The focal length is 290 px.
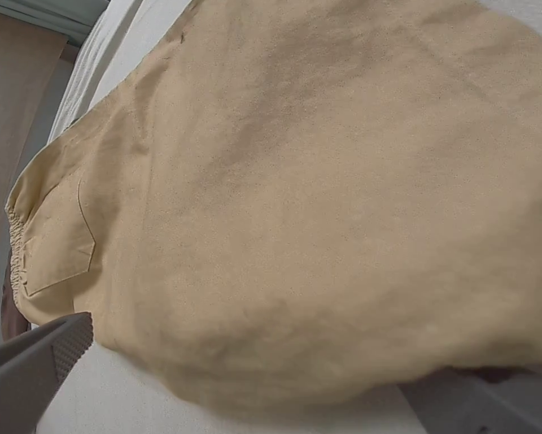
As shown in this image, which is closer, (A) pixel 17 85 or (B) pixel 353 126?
(B) pixel 353 126

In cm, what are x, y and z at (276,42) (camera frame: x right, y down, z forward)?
(0.3, -6.3, 9.5)

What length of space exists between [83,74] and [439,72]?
906 millimetres

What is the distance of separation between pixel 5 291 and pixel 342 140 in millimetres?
716

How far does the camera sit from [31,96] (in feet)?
2.699

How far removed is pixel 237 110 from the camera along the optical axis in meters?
0.098

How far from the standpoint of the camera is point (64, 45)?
942 millimetres

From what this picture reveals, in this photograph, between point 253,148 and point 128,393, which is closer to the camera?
point 253,148

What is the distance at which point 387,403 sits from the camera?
0.076m

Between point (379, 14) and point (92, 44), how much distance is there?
40.05 inches

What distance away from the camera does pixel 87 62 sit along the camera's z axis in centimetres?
67.1

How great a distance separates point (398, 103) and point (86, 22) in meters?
1.389

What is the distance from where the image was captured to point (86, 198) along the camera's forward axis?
0.201 m

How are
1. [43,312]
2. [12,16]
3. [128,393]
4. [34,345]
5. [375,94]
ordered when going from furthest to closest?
1. [12,16]
2. [43,312]
3. [128,393]
4. [375,94]
5. [34,345]

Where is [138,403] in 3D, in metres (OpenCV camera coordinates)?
(-0.079, 0.122, 0.161)

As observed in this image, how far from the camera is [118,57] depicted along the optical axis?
1.245ft

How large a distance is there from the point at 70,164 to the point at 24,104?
949mm

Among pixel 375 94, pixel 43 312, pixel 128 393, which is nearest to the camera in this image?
pixel 375 94

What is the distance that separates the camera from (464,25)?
6.6cm

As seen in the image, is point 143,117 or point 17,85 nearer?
point 143,117

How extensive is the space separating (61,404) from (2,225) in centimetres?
77.6

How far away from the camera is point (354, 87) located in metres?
0.084

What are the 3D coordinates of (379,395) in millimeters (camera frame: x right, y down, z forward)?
(32, 52, 78)
